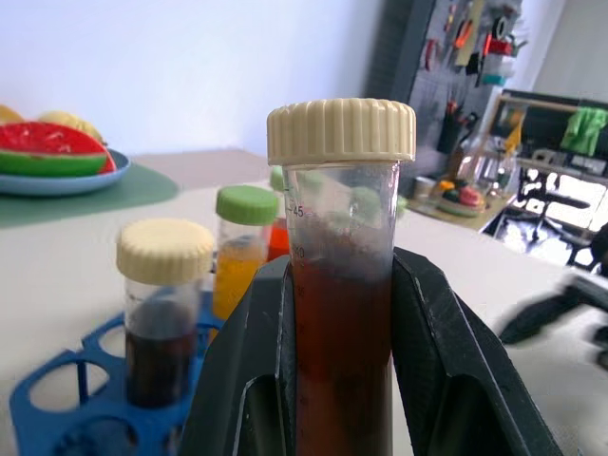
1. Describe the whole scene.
A black gripper holds a capped tube of reddish-brown liquid over a light table, next to a blue rack with more capped tubes. A blue plate with a watermelon slice sits behind on the left. In the background on the right are hanging tools, a cluttered table and an office chair.
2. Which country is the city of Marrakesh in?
Marrakesh is in Morocco.
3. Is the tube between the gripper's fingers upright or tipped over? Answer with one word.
Upright
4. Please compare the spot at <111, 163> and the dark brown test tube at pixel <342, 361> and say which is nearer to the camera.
The dark brown test tube at pixel <342, 361>
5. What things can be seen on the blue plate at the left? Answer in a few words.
A watermelon slice and some yellowish items
